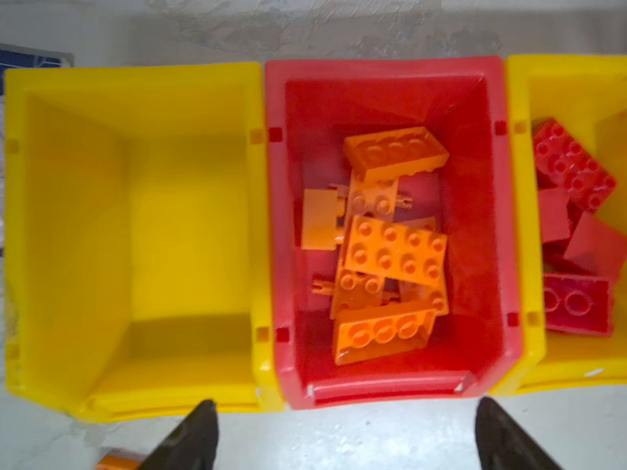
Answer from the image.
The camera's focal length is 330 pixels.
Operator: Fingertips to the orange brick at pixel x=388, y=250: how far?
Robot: Around 118 mm, I'd say.
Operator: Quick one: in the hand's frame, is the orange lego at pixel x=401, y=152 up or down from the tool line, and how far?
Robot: Move the gripper 32 mm up.
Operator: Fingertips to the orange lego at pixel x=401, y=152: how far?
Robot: Around 154 mm, I'd say.
